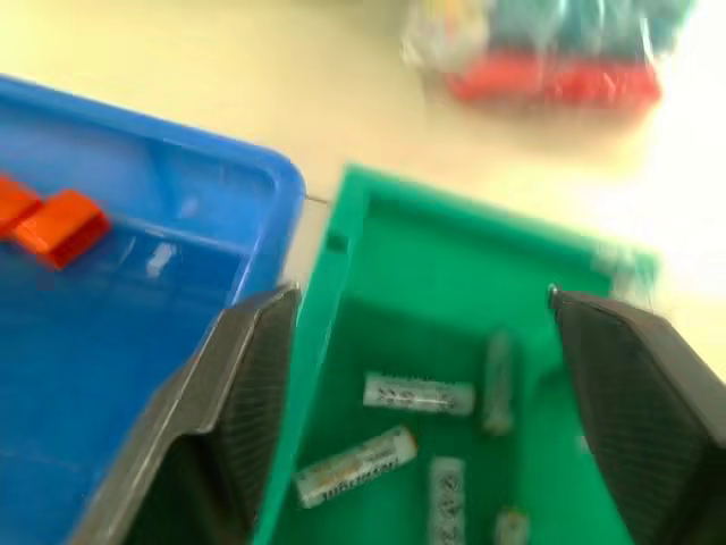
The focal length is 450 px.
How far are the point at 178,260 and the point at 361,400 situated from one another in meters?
0.12

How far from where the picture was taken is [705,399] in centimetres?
5.9

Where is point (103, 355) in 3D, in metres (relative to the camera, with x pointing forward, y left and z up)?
(0.205, 0.117, -0.039)

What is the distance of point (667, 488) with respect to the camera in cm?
6.1

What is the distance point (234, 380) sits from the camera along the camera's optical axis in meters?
0.06

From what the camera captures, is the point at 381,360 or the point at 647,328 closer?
the point at 647,328

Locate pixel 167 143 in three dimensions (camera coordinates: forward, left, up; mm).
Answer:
(195, 83, 56)

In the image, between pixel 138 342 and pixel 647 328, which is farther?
pixel 138 342

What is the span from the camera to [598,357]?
0.08 metres

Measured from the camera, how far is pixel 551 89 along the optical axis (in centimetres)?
32.0

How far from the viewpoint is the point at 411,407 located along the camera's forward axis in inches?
8.67

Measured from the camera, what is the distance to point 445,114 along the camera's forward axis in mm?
317

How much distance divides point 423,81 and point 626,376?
0.992 ft

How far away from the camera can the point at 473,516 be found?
0.20m

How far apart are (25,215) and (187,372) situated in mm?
203

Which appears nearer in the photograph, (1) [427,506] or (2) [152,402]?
(2) [152,402]

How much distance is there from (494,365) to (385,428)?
6.5 centimetres

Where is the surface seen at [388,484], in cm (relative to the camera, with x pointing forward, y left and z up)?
(20.8, -1.5, -9.9)

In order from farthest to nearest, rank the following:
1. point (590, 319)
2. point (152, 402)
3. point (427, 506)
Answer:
point (427, 506), point (590, 319), point (152, 402)

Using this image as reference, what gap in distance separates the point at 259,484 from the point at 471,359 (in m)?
0.18

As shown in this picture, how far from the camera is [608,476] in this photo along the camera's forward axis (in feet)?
0.25

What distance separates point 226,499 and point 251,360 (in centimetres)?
2.0

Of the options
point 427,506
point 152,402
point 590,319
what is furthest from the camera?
point 427,506
